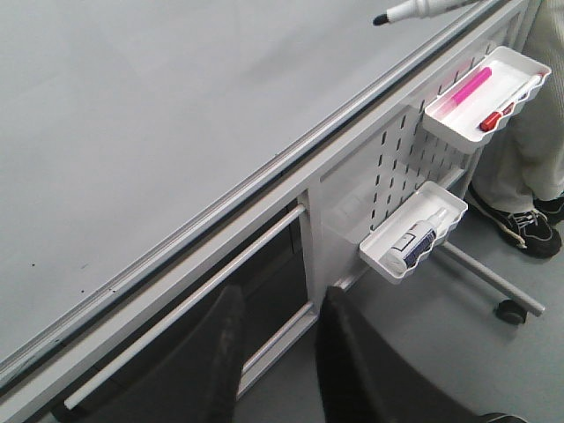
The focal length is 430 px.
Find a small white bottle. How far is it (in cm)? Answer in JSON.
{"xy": [416, 241], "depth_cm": 69.8}
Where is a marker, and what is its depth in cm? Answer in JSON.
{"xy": [504, 109], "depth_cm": 59.7}
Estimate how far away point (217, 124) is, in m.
0.316
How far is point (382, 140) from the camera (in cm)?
55.9
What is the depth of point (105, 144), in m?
0.259
